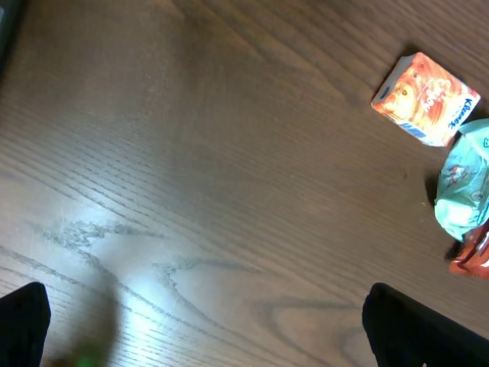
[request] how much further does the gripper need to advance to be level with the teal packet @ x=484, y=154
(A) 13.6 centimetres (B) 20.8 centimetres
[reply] (B)
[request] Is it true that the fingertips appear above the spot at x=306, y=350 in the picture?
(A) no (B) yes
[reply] (B)
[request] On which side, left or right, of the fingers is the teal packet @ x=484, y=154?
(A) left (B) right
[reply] (B)
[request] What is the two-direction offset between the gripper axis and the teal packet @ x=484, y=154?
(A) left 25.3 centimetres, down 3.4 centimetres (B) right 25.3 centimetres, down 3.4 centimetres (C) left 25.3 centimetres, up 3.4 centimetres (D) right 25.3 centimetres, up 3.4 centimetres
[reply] (B)
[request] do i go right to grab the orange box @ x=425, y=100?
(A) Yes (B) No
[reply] (A)
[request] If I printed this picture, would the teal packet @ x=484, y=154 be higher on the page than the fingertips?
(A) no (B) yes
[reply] (B)
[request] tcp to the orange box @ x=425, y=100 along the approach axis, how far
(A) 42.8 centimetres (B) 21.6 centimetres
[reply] (B)
